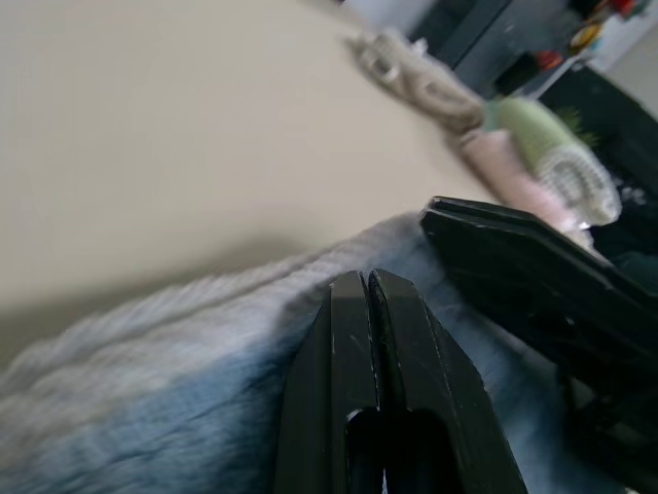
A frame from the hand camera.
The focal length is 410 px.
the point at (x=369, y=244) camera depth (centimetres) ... 12
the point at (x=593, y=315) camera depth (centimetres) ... 11
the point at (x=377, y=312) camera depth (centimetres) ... 8
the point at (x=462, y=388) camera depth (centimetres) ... 6
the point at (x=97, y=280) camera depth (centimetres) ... 10
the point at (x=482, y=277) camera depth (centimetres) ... 12
